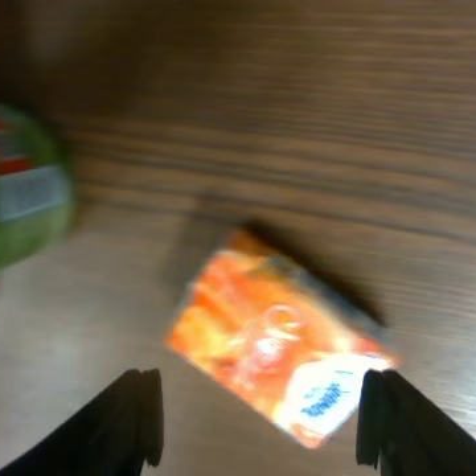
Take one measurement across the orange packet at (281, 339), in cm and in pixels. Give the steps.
True span ≈ 5.4 cm
Edges: (240, 397), (323, 283)
Apparent span = √((323 − 240)² + (397 − 283)²) = 141 px
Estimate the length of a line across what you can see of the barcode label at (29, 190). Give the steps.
True span ≈ 1.5 cm
Edges: (25, 173), (35, 212)
Apparent span = √((35 − 25)² + (212 − 173)²) = 40 px
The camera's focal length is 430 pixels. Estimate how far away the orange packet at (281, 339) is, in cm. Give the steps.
Depth = focal length × true span ÷ apparent span = 430 × 5.4 ÷ 141 = 16.5 cm
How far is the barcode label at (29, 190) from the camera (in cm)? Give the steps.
Depth = focal length × true span ÷ apparent span = 430 × 1.5 ÷ 40 = 16.1 cm
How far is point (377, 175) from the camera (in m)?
0.154
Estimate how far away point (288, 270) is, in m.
0.160
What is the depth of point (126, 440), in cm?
8.0
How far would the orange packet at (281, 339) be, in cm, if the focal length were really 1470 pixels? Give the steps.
Depth = focal length × true span ÷ apparent span = 1470 × 5.4 ÷ 141 = 56.3 cm
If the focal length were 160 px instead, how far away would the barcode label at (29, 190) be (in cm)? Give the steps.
Depth = focal length × true span ÷ apparent span = 160 × 1.5 ÷ 40 = 6.0 cm
